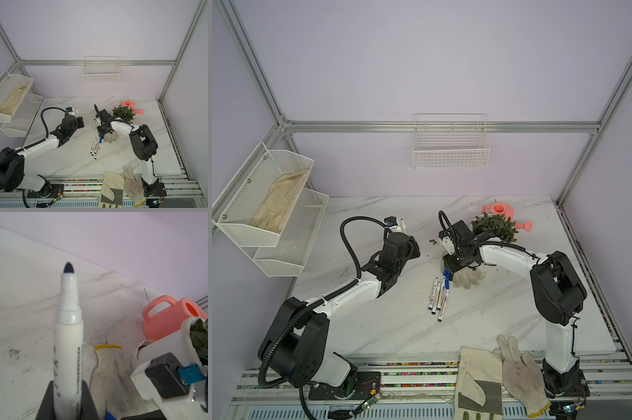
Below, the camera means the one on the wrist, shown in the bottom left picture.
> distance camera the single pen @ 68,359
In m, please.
Depth: 0.058 m.
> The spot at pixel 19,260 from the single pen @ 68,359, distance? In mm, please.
~346 mm
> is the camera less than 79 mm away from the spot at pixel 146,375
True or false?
False.
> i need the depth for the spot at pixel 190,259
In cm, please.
The depth is 54.5 cm.
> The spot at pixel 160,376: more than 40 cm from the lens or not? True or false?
False.
